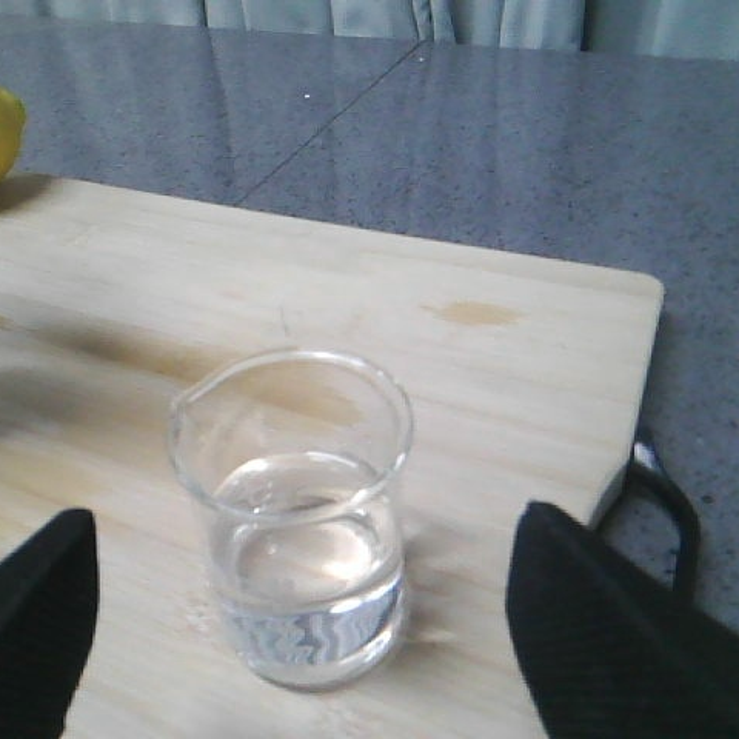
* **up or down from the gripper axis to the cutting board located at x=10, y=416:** Down
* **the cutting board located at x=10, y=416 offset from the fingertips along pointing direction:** 128 mm
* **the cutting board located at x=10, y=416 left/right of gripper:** Left
